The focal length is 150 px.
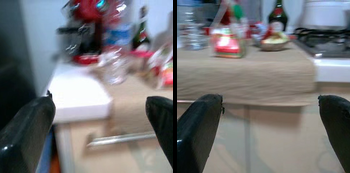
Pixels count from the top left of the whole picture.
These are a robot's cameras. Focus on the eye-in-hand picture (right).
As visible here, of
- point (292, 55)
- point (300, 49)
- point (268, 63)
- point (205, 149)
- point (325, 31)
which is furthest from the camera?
point (325, 31)

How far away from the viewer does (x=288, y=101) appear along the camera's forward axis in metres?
0.289

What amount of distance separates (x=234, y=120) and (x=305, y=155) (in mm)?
219

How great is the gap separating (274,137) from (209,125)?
325 millimetres

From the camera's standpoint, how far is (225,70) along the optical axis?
0.881 feet

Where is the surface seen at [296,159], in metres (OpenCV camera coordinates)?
(0.091, 0.202, 0.412)

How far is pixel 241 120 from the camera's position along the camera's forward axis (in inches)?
13.91

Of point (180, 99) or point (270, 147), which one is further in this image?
point (270, 147)

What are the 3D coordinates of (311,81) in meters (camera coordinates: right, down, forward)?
(0.089, -0.008, 0.275)

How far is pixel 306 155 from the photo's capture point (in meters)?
0.404

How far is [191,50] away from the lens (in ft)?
1.169

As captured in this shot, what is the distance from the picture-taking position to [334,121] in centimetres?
8.4

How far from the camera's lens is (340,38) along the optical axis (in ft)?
1.547

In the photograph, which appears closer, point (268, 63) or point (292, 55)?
point (268, 63)

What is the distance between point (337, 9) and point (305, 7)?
123 mm

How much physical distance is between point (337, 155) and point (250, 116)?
276 mm

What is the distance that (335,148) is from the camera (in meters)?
0.085
